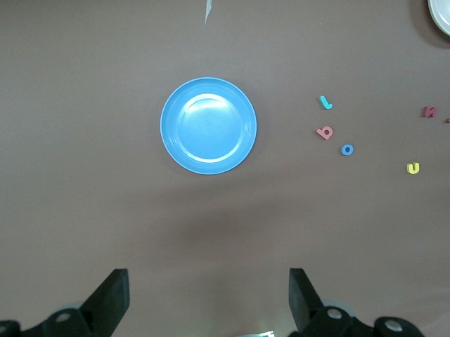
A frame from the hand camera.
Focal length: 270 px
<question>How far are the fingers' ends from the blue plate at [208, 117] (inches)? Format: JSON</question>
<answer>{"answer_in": 17.6}</answer>
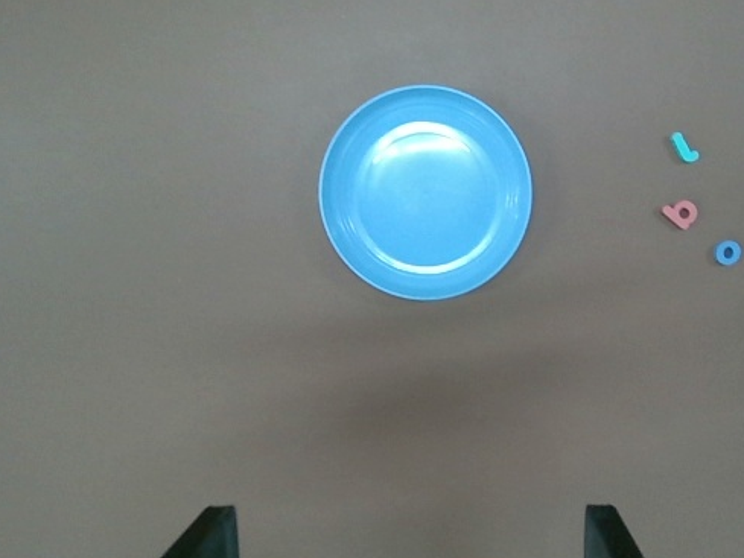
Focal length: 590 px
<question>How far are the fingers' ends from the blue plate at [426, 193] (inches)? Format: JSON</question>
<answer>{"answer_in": 17.1}</answer>
